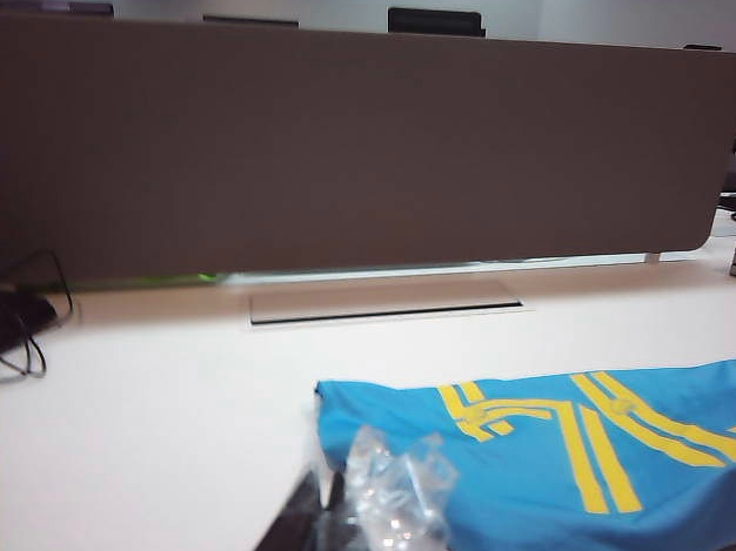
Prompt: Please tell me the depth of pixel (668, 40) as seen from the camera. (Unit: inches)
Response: That's 100.5 inches.

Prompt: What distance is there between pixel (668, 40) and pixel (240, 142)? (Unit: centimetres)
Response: It's about 263.3 centimetres.

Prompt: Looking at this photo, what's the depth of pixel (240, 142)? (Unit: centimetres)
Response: Roughly 70.0 centimetres.

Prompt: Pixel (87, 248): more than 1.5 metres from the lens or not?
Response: Nope

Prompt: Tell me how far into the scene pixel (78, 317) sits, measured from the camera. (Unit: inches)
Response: Roughly 26.7 inches.

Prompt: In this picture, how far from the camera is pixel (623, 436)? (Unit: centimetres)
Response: Around 44.8 centimetres.

